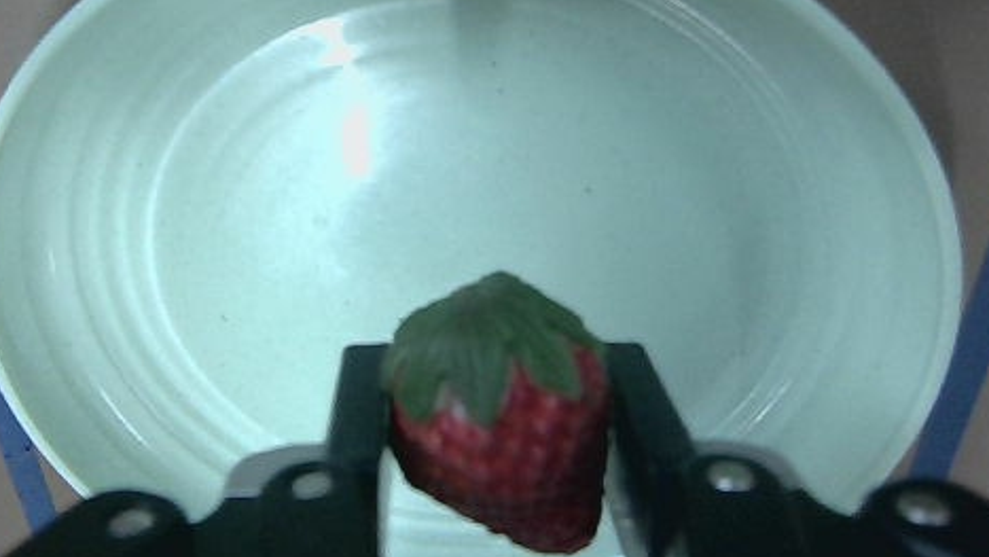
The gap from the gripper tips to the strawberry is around twenty-five millimetres.
